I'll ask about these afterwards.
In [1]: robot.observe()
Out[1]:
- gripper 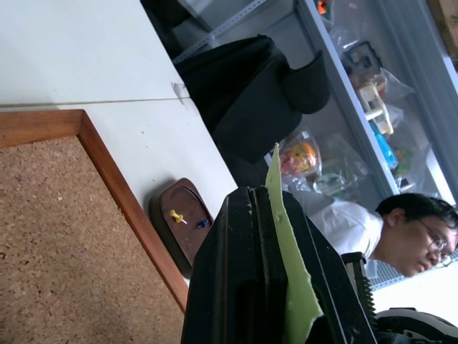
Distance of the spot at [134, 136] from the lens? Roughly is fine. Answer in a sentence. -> The range from the camera to the spot at [134, 136] is 315 mm.
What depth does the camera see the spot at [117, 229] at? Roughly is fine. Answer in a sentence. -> Measured from the camera, the spot at [117, 229] is 210 mm away.
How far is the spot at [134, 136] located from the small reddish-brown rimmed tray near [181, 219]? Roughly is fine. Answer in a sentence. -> The vector from the spot at [134, 136] to the small reddish-brown rimmed tray near [181, 219] has a length of 106 mm.
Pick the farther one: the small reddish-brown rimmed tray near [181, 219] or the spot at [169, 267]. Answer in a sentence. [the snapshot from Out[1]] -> Of the small reddish-brown rimmed tray near [181, 219] and the spot at [169, 267], the more remote from the camera is the small reddish-brown rimmed tray near [181, 219].
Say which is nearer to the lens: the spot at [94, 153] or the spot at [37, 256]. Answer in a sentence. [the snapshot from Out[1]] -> Checking the spot at [94, 153] against the spot at [37, 256], the one with less depth is the spot at [37, 256].
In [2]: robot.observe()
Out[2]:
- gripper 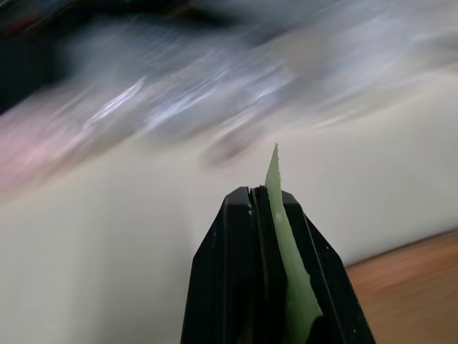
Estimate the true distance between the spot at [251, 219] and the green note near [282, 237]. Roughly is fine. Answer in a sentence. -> The distance of the spot at [251, 219] from the green note near [282, 237] is about 9 mm.
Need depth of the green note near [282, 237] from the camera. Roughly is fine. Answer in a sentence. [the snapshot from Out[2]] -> The range from the camera to the green note near [282, 237] is 66 mm.
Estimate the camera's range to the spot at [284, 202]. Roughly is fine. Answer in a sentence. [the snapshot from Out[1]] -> Looking through the camera, the spot at [284, 202] is about 77 mm away.
